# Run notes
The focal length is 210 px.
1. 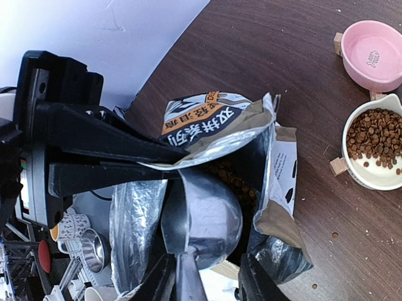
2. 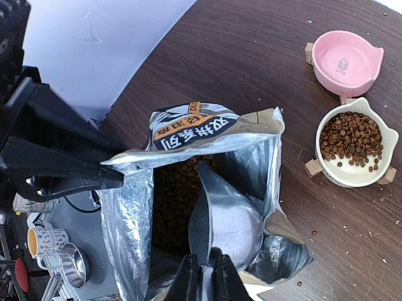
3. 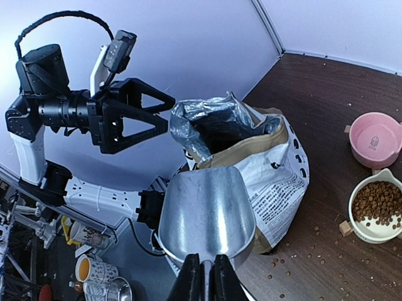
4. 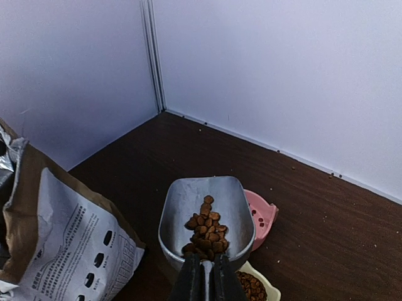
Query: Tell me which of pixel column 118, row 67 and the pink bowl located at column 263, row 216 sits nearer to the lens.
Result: the pink bowl located at column 263, row 216
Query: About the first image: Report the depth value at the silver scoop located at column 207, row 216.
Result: ~3.9 in
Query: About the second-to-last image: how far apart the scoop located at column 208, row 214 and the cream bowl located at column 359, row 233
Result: ~13.1 in
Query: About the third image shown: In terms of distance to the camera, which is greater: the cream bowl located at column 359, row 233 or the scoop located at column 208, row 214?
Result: the cream bowl
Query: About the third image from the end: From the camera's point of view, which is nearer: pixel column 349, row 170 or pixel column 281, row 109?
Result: pixel column 349, row 170
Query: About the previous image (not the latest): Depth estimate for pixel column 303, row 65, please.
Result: ~26.4 in
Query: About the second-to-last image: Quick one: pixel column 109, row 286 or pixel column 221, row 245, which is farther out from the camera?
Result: pixel column 109, row 286
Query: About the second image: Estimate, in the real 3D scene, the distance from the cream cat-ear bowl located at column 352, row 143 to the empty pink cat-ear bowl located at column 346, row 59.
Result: ~6.6 in
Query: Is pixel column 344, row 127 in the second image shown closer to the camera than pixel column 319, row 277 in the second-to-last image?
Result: yep
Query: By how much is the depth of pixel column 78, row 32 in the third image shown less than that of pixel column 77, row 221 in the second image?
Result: 3.3 in
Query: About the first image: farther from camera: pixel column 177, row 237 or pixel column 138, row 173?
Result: pixel column 177, row 237
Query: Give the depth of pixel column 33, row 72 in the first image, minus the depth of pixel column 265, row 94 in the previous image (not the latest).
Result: -24.5 in
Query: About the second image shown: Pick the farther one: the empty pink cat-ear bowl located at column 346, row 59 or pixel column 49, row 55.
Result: pixel column 49, row 55
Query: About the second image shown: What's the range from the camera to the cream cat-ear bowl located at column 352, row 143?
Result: ~10.8 in
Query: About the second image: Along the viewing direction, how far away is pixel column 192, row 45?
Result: ~20.0 in
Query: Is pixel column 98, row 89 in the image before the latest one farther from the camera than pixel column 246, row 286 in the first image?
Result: yep
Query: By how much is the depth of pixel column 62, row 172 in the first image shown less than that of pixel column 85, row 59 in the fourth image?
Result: 17.6 in
